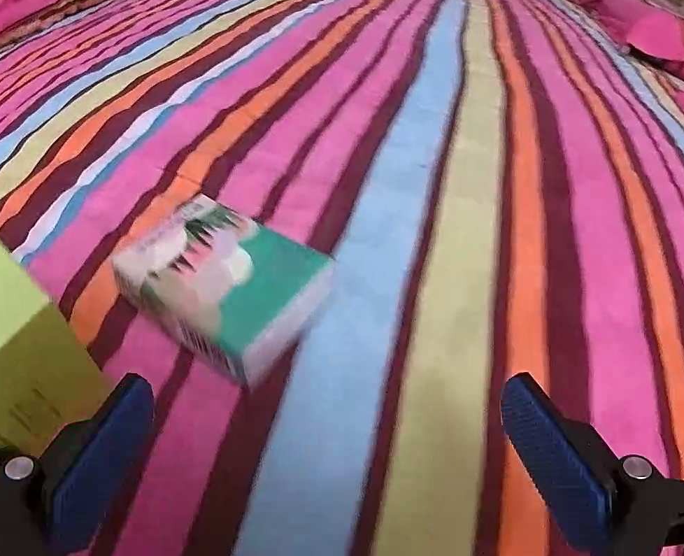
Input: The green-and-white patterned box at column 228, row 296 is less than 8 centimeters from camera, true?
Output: no
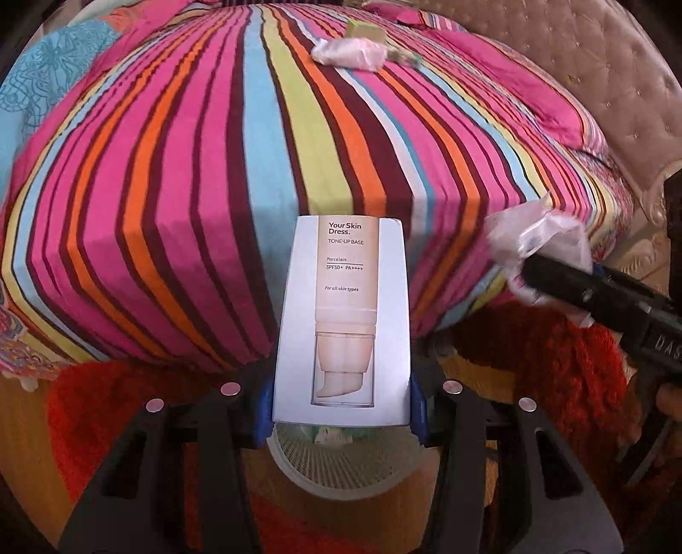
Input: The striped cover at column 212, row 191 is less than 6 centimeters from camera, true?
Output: no
